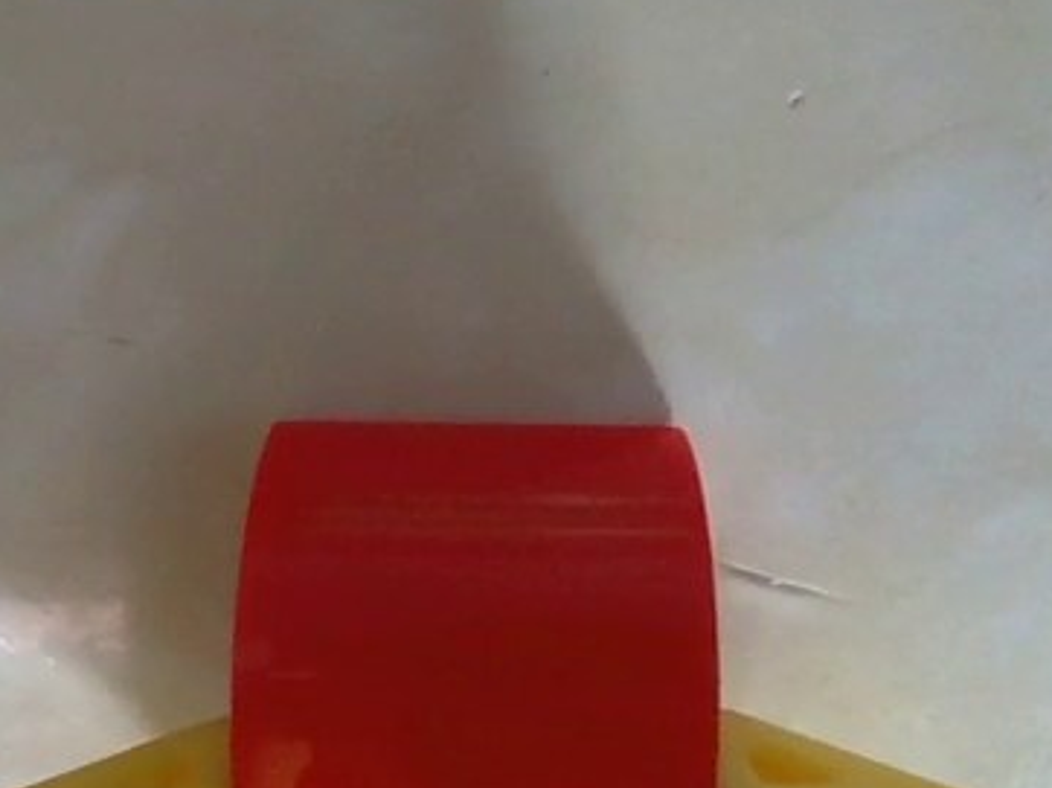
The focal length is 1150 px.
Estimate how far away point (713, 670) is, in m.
0.07
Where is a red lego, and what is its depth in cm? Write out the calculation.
Position in the image: (478, 681)
Opposite edges: (233, 726), (716, 726)
Apparent size = 716 − 233 = 483 px
Actual size ≈ 3.1 cm
Distance = focal length × actual size ÷ apparent size = 1150 × 3.1 ÷ 483 = 7.4 cm
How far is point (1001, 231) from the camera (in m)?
0.08
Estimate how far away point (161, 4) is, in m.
0.08
